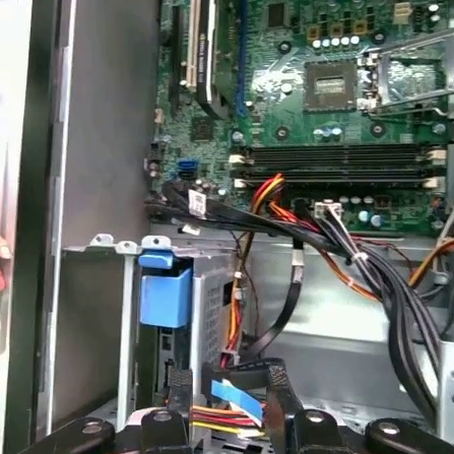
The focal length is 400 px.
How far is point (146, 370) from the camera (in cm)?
22.0
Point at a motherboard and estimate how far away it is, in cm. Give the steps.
Pixel: (312, 77)
Endpoints: (158, 84), (448, 105)
Size in pixels = sqrt((448 - 158)^2 + (105 - 84)^2) = 291 px
Real size: about 24.2 cm
Depth = focal length * real size / size in pixels = 400 * 24.2 / 291 = 33.3 cm
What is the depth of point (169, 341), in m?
0.220
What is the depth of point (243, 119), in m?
0.351
